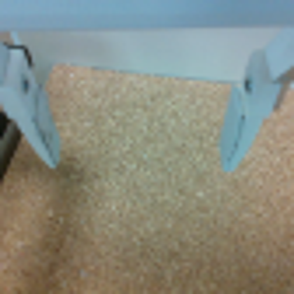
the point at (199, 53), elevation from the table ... 1.1 in.
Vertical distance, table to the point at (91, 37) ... 1.7 in.
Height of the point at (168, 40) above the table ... 1.7 in.
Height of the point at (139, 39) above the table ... 1.7 in.
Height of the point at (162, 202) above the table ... 0.0 in.
